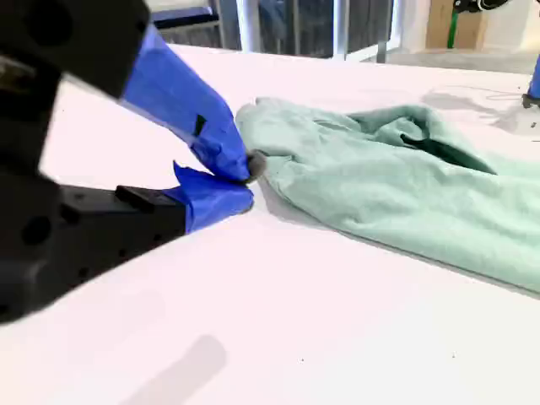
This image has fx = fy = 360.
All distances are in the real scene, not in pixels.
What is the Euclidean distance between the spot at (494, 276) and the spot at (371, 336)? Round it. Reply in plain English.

Between the spot at (494, 276) and the spot at (371, 336), the distance is 7 centimetres.

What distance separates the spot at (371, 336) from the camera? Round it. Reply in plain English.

From where the picture was taken, the spot at (371, 336) is about 15 centimetres away.

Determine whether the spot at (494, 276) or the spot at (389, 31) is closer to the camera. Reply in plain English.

Of the spot at (494, 276) and the spot at (389, 31), nearest the camera position is the spot at (494, 276).

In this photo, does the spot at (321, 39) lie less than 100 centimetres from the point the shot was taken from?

no

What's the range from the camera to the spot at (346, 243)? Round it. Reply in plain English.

The depth of the spot at (346, 243) is 20 centimetres.

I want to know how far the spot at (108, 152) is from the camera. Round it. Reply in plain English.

In camera coordinates, the spot at (108, 152) has a depth of 35 centimetres.

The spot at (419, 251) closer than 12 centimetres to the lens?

no

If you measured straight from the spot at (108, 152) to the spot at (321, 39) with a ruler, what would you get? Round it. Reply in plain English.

The Euclidean distance from the spot at (108, 152) to the spot at (321, 39) measures 283 centimetres.

